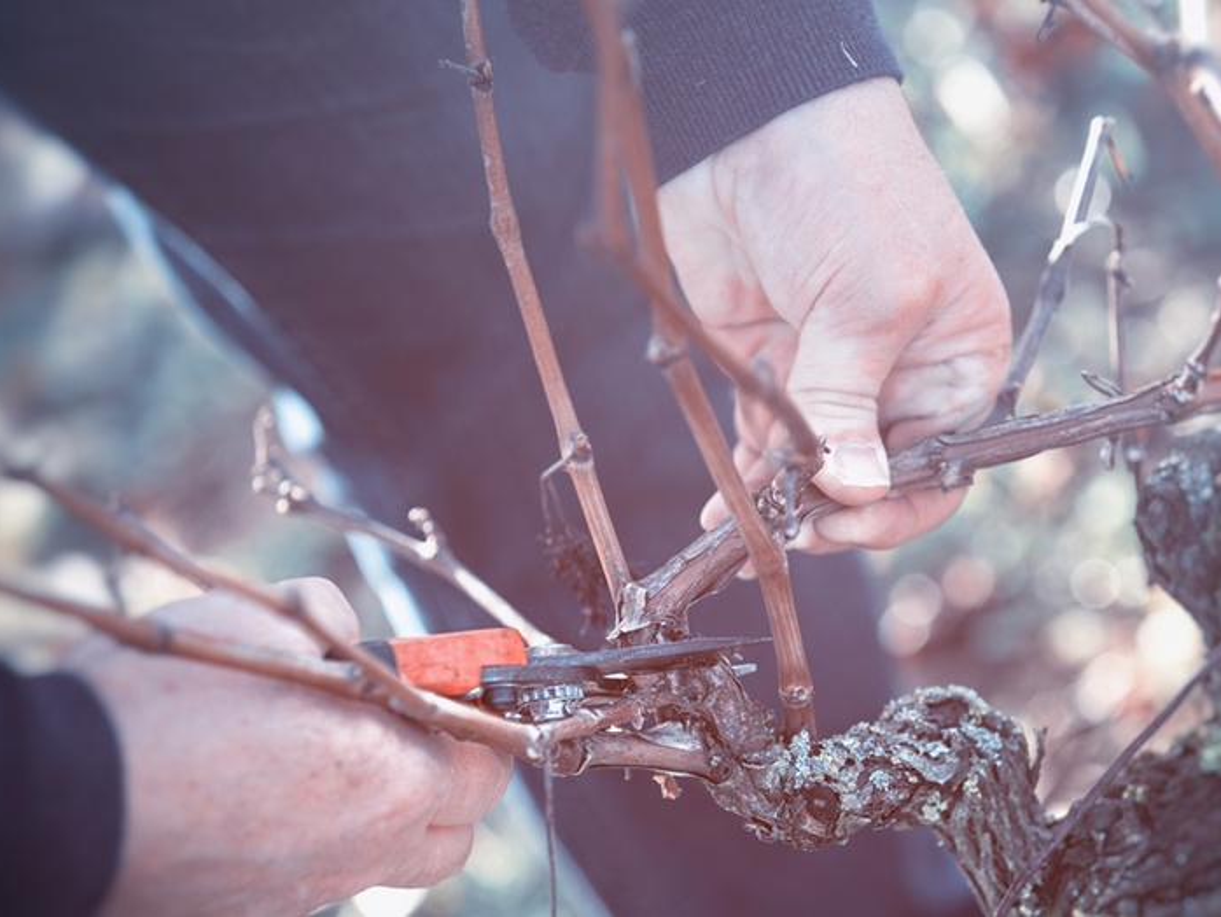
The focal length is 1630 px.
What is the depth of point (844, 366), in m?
0.459
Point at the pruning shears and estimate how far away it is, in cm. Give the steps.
Position in the image: (537, 669)
Edge pixels: (362, 648), (765, 641)
Size in pixels = √((765 - 362)² + (648 - 641)²) = 403 px
Actual size ≈ 10.0 cm
Depth = focal length × actual size / size in pixels = 1630 × 10.0 / 403 = 40.4 cm
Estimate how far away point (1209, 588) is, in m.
0.525
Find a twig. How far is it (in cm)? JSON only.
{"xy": [1015, 445], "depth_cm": 46.7}
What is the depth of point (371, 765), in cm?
38.2
